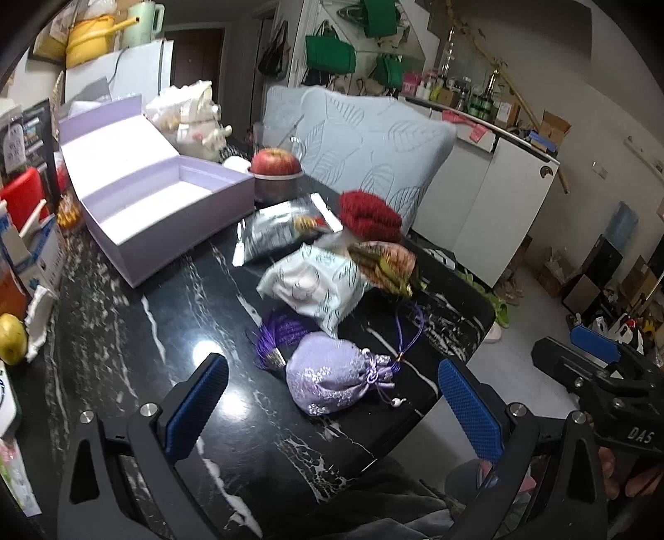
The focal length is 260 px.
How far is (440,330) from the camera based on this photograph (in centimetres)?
25.3

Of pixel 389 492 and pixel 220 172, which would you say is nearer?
pixel 389 492

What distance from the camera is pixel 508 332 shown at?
125.7 cm

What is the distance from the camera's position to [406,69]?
1.807m

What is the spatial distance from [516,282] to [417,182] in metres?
1.672

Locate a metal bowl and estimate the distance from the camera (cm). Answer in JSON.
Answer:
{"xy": [278, 189], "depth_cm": 35.9}

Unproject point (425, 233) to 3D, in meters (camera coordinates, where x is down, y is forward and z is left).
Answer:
(-0.338, 1.710, -0.673)

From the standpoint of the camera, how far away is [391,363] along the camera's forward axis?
0.215m

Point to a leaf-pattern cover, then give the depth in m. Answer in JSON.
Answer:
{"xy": [373, 145], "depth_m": 0.519}

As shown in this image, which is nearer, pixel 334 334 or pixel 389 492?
pixel 334 334

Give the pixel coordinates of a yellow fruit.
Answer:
(13, 339)

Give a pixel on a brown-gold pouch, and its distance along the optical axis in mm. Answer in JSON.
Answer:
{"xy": [385, 261], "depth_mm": 241}

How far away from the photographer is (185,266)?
0.860 feet

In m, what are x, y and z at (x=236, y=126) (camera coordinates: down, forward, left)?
(-2.133, 2.878, 1.304)

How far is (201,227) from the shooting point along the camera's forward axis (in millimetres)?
290

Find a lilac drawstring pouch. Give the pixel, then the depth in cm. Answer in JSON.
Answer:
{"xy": [332, 378], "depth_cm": 16.5}

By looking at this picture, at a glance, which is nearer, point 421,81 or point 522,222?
point 522,222

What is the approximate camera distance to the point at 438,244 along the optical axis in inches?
65.14

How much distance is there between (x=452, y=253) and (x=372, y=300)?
1511mm

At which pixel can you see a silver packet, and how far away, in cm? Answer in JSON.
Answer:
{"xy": [273, 232], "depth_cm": 27.5}

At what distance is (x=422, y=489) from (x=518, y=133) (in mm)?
1657

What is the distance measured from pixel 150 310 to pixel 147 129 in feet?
1.478

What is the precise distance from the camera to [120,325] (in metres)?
0.187
